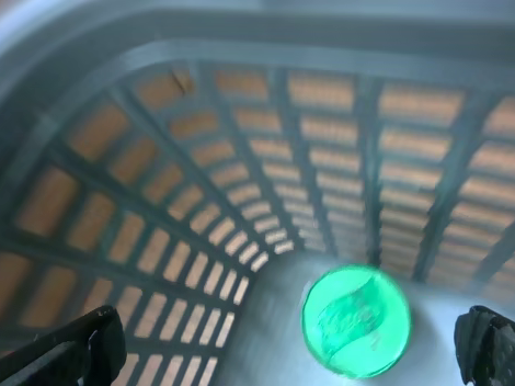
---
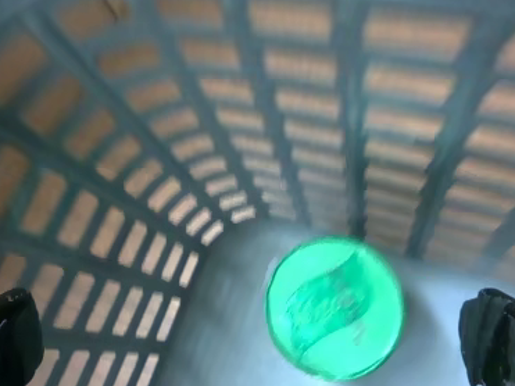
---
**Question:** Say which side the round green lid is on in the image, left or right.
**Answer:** right

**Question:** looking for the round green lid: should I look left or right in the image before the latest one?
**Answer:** right

